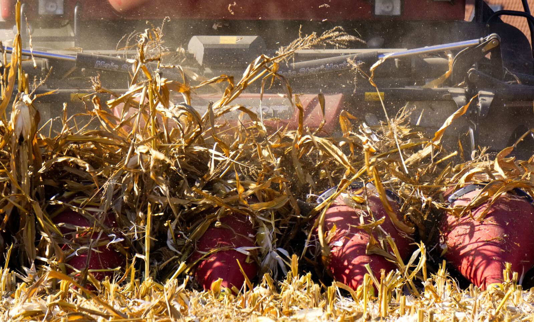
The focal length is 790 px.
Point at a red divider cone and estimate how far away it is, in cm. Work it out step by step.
Location: (359, 240)
Edge pixels: (351, 287), (371, 195)
Size in the image = √((371 − 351)² + (287 − 195)²) = 94 px
True size ≈ 40.5 cm
Distance from the camera = focal length × true size / size in the image = 790 × 40.5 / 94 = 340.4 cm
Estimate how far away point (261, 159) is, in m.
3.644
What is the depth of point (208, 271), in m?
3.356
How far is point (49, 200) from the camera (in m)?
3.498
